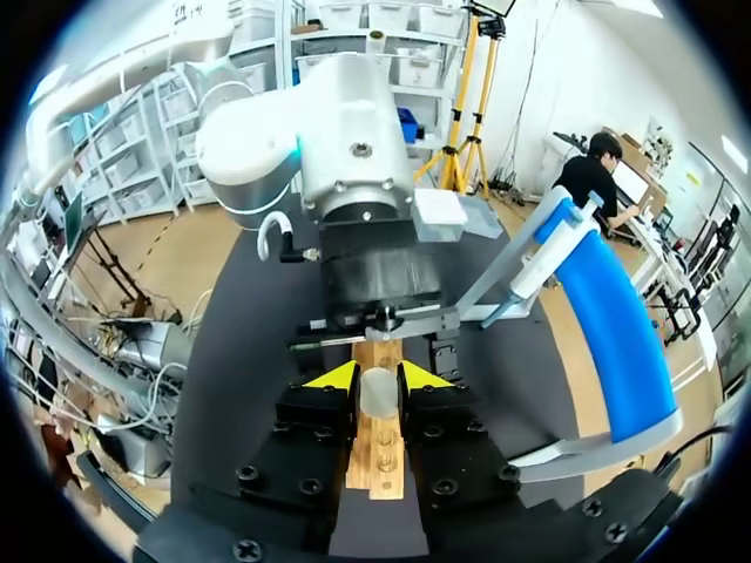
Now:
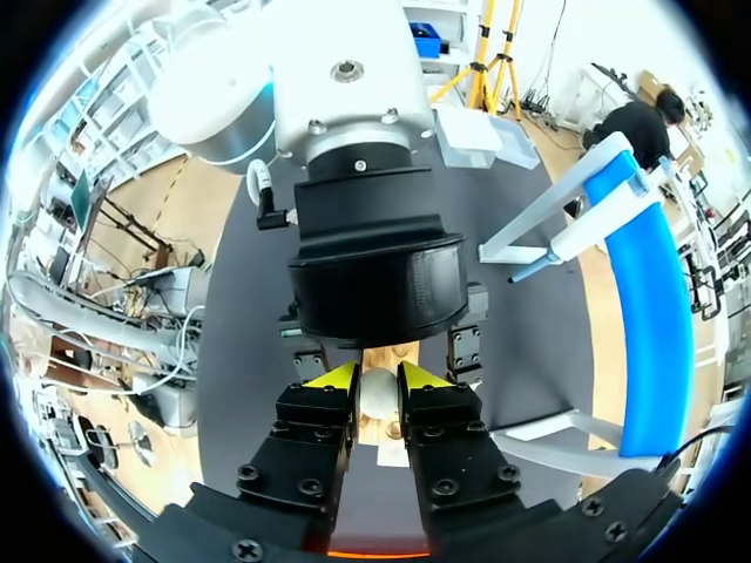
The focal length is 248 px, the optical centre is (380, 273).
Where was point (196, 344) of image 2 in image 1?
[168, 398]
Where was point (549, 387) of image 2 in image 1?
[532, 424]
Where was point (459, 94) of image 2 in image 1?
[431, 178]
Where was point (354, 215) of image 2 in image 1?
[364, 246]
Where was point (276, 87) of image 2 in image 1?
[309, 154]
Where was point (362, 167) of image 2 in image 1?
[368, 216]
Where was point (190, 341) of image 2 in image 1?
[161, 397]
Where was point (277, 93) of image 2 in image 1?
[310, 158]
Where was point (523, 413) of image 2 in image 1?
[509, 448]
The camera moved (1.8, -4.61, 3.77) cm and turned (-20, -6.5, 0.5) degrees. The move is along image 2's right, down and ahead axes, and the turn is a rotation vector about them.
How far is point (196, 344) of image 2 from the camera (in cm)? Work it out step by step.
Same point in image 1: (168, 398)
Lens distortion: too large to triangulate
Depth ~ 99.6 cm
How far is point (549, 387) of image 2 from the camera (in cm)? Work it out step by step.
Same point in image 1: (532, 424)
Lens distortion: too large to triangulate
Depth ~ 28.7 cm
